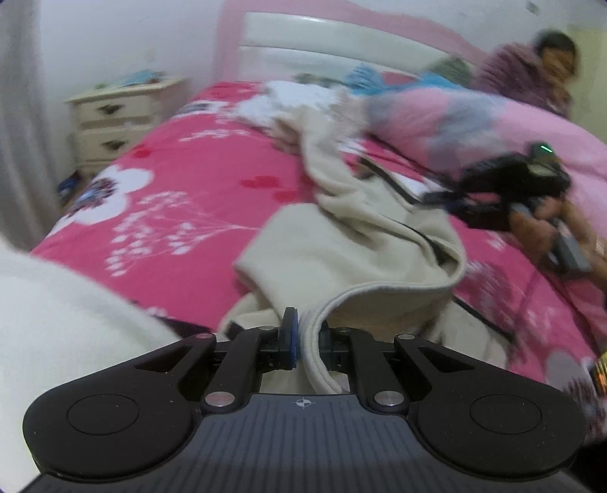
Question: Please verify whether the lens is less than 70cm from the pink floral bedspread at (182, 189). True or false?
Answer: true

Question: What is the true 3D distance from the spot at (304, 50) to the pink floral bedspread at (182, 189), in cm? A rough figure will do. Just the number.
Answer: 116

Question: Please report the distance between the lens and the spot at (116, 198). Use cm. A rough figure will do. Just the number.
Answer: 41

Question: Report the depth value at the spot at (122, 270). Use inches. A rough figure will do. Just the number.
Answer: 12

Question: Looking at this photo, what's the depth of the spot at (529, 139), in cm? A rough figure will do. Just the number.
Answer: 42

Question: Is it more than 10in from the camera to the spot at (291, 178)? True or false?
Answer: true

